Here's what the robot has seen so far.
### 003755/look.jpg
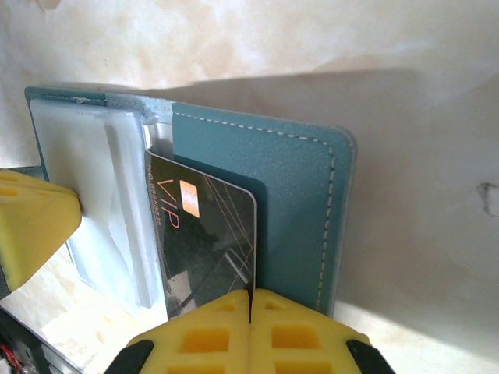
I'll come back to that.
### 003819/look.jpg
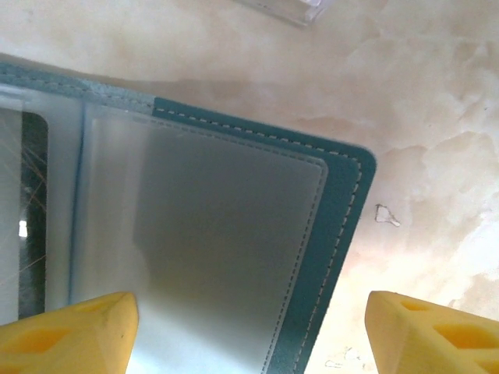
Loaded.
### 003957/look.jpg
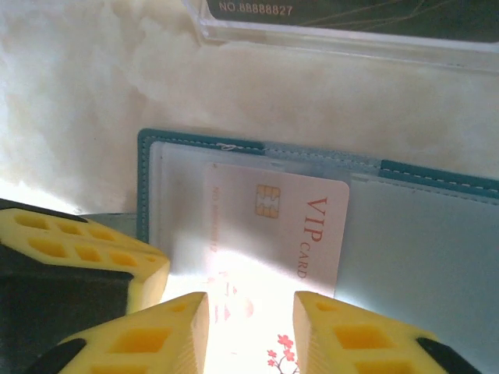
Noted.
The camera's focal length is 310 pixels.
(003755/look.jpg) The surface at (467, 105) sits 6 cm from the camera.
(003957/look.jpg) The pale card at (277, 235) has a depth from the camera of 11 cm.
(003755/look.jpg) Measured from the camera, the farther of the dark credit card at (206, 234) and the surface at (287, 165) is the dark credit card at (206, 234).
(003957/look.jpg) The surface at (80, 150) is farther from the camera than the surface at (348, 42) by 5 cm.
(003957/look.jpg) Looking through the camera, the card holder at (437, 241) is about 10 cm away.
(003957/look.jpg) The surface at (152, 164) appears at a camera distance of 13 cm.
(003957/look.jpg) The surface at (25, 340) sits 7 cm from the camera.
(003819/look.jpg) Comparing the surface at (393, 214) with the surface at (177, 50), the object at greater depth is the surface at (393, 214).
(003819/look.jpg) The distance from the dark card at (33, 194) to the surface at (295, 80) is 8 cm.
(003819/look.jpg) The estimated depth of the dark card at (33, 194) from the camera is 8 cm.
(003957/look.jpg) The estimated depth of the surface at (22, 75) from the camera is 16 cm.
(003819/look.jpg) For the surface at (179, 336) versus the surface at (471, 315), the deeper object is the surface at (179, 336).
